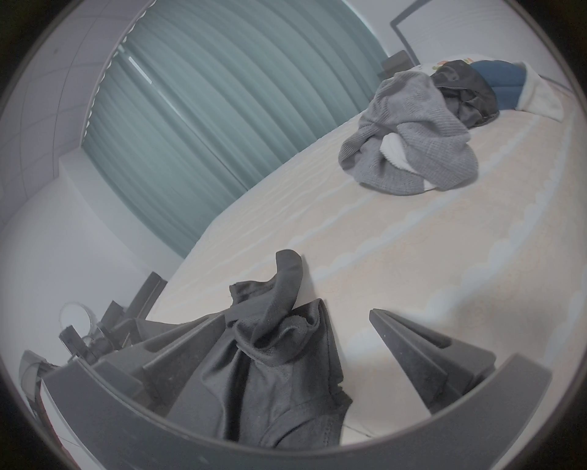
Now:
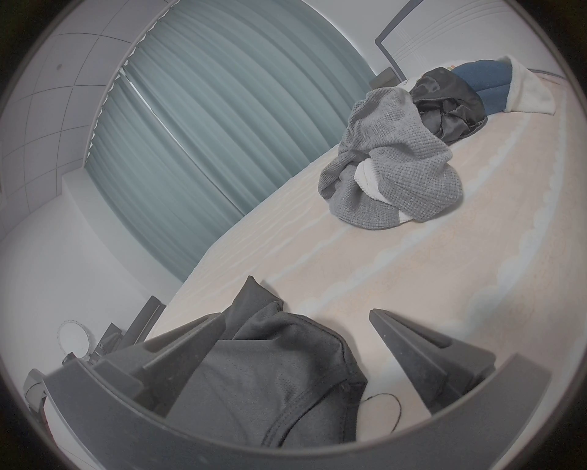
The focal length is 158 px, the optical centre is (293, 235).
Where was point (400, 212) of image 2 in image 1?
[425, 181]
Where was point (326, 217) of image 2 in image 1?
[348, 185]
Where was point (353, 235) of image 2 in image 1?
[380, 199]
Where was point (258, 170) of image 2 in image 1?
[263, 144]
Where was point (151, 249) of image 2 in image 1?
[151, 226]
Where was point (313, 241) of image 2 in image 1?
[338, 206]
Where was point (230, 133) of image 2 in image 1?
[235, 106]
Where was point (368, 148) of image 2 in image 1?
[395, 123]
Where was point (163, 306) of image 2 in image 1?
[164, 282]
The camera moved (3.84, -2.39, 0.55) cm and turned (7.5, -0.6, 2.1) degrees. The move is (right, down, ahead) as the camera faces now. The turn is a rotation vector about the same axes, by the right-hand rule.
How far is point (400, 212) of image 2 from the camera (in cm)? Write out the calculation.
Same point in image 1: (425, 181)
Lens distortion: too large to triangulate
Depth by eye ≈ 13.3 cm
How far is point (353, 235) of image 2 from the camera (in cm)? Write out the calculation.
Same point in image 1: (380, 199)
Lens distortion: too large to triangulate
Depth by eye ≈ 17.3 cm
